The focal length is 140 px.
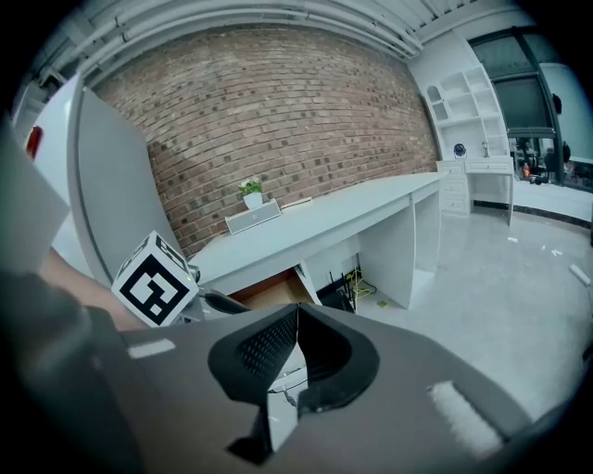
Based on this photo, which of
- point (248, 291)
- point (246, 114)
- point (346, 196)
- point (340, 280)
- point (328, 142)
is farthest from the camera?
point (340, 280)

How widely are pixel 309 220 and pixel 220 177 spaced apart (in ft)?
2.065

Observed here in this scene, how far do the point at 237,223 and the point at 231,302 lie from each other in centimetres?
44.5

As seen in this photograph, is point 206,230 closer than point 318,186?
Yes

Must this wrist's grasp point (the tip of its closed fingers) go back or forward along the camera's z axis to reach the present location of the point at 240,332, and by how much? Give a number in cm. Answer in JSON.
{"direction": "back", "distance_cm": 4.6}

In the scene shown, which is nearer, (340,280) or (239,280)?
(239,280)

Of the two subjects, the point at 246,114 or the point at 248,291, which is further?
the point at 246,114

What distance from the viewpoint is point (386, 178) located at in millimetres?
837

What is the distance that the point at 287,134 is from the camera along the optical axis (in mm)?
767

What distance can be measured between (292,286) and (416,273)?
0.954m

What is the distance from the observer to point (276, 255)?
1.060ft

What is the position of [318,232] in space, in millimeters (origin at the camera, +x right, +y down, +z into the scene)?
(41, -6, 289)

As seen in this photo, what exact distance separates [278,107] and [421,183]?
912 millimetres

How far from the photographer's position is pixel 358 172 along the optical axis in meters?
0.989

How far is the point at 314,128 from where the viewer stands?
81.0cm

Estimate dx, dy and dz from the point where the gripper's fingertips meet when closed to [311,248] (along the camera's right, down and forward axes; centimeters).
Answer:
(4.1, -2.0, 25.4)

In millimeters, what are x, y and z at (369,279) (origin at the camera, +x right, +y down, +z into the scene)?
(533, 327, 963)

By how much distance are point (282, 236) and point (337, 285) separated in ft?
2.818

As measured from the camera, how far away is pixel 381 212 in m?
0.421

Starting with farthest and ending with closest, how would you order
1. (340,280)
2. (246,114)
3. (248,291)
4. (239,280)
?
1. (340,280)
2. (246,114)
3. (248,291)
4. (239,280)

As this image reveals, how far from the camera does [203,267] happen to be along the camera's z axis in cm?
31.6

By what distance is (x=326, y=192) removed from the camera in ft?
3.060

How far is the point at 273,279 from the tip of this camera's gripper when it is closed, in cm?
37.2

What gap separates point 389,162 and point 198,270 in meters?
1.538

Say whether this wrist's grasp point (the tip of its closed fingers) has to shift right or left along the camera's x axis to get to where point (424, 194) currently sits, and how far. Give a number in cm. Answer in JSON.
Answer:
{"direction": "right", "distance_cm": 56.3}

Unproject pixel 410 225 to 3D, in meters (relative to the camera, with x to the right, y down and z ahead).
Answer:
(0.481, -0.045, 0.509)

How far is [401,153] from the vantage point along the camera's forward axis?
3.681 feet
